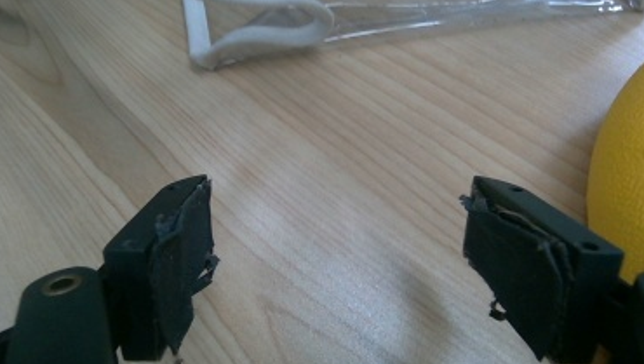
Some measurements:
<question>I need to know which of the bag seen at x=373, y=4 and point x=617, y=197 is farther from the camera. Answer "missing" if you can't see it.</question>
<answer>the bag seen at x=373, y=4</answer>
